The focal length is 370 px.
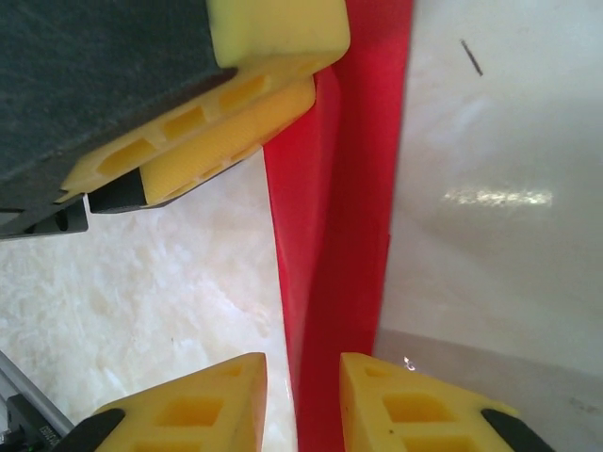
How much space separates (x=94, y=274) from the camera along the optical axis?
8.68 inches

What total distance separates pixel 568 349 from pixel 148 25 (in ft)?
0.320

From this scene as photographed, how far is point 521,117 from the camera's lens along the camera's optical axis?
0.270ft

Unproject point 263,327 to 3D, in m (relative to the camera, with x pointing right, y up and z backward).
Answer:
(-0.014, -0.036, -0.136)

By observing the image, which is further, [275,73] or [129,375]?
[129,375]

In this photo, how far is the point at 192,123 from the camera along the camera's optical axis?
63 mm

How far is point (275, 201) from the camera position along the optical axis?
127 millimetres

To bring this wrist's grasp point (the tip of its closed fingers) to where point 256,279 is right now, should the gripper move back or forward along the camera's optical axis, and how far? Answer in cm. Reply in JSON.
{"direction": "forward", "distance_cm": 4.3}

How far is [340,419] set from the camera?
115 mm

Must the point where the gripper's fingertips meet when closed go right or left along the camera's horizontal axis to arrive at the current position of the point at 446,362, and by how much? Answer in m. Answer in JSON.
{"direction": "right", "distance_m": 0.037}

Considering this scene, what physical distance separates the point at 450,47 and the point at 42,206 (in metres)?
0.095

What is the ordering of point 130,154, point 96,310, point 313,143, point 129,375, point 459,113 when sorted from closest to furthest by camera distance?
point 130,154, point 459,113, point 313,143, point 129,375, point 96,310

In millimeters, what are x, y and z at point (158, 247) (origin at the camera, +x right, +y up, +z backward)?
(-68, -8, -175)

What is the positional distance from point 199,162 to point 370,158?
49 millimetres

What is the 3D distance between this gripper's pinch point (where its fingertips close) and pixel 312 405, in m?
0.037

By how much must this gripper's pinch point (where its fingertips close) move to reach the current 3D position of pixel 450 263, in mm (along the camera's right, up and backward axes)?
(37, 27, 0)

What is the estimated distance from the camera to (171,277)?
0.171m

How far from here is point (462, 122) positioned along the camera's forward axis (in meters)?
0.090

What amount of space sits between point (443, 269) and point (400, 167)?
2.9 cm

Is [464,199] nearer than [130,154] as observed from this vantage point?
No

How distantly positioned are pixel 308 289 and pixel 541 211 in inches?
2.67

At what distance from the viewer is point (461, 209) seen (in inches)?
3.60

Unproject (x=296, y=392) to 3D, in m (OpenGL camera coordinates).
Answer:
(-0.002, -0.056, -0.127)

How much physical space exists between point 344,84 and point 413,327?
71mm

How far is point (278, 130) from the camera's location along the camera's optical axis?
0.384 feet

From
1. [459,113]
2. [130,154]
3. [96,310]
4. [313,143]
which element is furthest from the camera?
[96,310]

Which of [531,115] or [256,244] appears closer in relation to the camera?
[531,115]
